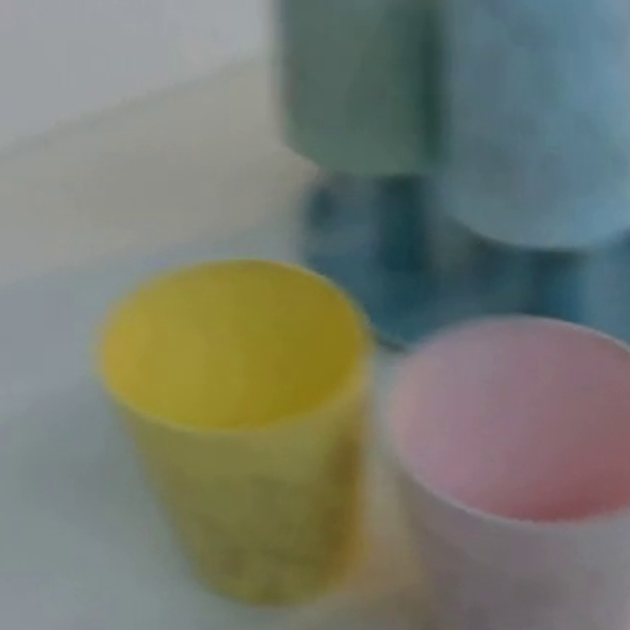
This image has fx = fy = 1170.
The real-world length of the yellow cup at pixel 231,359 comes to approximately 10.6 cm.
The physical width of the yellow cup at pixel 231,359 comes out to 7.1 cm.
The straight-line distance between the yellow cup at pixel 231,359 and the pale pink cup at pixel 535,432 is 10.4 cm.
